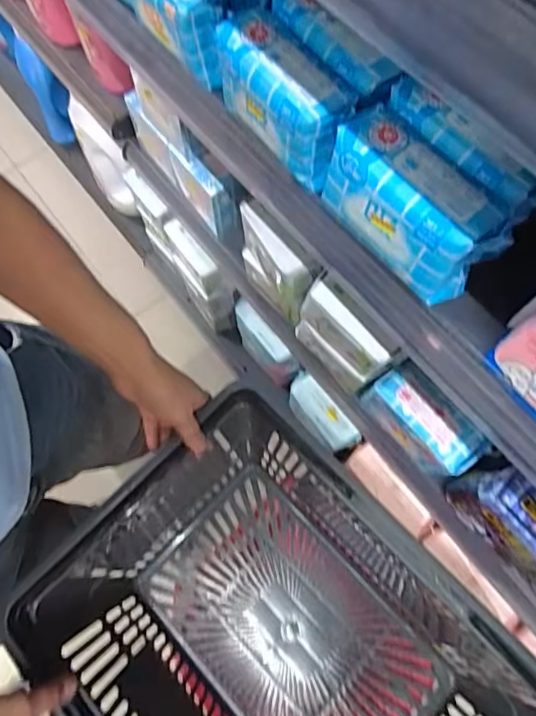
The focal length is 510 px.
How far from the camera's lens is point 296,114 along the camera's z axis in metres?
0.357

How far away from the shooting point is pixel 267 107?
14.91 inches

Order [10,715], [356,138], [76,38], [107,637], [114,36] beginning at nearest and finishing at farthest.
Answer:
[356,138], [10,715], [114,36], [107,637], [76,38]

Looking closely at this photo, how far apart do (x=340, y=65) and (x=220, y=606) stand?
0.641m

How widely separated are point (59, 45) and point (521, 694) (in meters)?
1.107

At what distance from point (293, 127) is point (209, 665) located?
63.8cm

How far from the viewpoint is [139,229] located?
1196 mm

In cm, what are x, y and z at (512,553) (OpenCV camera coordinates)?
(27.9, 22.0, 61.4)

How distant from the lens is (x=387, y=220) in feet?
1.185

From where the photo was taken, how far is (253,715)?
66.3 centimetres

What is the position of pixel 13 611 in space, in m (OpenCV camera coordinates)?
(-0.218, 0.214, 0.462)

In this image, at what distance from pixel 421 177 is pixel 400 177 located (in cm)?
1.4

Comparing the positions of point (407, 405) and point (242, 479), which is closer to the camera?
point (407, 405)

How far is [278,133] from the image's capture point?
393mm

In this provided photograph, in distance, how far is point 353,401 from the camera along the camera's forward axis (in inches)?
27.87

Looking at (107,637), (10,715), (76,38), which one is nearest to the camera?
(10,715)

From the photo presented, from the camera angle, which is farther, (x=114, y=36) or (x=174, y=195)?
(x=174, y=195)

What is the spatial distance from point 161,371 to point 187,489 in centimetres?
28.2

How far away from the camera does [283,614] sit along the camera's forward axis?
699 millimetres

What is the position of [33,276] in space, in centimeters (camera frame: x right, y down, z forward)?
(-17.2, -6.1, 37.0)

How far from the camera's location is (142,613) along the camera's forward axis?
0.672 meters

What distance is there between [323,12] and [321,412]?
2.018 ft

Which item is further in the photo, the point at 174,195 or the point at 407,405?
the point at 174,195
